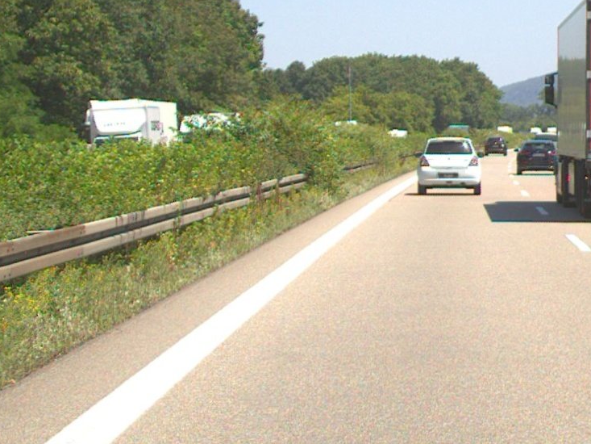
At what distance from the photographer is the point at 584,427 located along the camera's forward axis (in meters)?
14.3

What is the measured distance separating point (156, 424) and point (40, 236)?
7.36 meters

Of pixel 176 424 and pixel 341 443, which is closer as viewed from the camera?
pixel 341 443

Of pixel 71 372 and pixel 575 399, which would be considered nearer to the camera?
pixel 575 399

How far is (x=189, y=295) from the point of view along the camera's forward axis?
26.1m

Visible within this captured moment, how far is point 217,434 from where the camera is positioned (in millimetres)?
13971

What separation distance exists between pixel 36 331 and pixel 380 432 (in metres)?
4.95

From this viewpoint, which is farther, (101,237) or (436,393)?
(101,237)

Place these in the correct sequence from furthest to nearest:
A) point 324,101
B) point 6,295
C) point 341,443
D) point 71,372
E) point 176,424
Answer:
point 324,101
point 6,295
point 71,372
point 176,424
point 341,443

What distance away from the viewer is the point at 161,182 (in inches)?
1146

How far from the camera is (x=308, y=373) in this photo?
1760cm

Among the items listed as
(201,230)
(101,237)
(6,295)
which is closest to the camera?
(6,295)

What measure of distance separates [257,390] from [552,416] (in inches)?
84.8

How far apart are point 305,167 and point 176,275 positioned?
79.1 feet

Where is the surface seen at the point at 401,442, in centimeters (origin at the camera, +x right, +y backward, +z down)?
(53, -1362, 108)

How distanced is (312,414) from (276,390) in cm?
138

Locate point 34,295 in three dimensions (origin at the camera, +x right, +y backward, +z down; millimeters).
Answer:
(-1973, -21116, 548)

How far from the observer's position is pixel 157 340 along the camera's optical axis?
2009cm

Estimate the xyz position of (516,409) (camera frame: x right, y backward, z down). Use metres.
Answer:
(1.22, -15.22, 1.03)

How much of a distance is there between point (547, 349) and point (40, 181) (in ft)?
27.6

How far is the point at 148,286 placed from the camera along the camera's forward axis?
25367 mm

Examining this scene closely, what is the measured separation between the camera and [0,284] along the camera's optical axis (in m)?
19.6

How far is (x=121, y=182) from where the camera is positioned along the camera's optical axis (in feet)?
92.1
